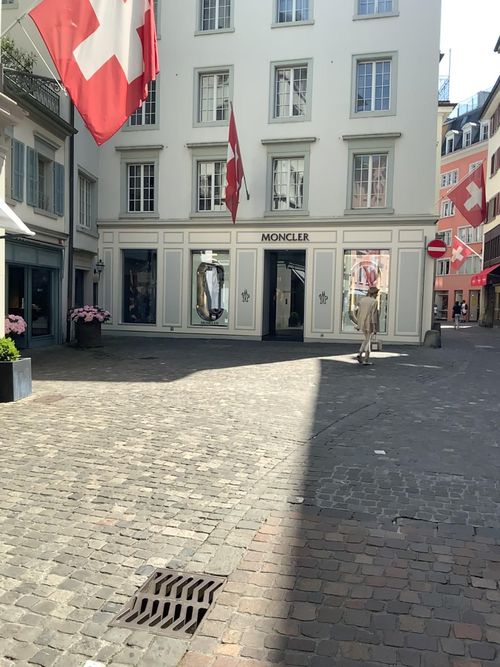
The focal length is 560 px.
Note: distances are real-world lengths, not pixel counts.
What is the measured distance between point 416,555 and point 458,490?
3.63ft

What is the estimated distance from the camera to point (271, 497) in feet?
12.6

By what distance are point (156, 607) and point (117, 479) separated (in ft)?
5.47

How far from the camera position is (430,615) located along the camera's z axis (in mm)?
2420

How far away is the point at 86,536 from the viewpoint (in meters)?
3.18

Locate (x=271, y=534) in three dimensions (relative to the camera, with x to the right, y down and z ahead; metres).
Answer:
(0.12, 1.19, 3.26)

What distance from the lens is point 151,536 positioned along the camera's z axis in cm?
323

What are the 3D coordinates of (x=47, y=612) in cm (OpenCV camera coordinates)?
(-89, 123, 244)

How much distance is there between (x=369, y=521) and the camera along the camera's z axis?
3.45 metres

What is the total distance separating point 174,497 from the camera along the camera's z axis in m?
3.81

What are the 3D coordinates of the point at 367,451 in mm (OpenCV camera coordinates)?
(1029, 1056, 4938)

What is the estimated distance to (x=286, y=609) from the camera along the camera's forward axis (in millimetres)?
2486

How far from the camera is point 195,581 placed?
2.76 meters

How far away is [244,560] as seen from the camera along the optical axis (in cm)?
296
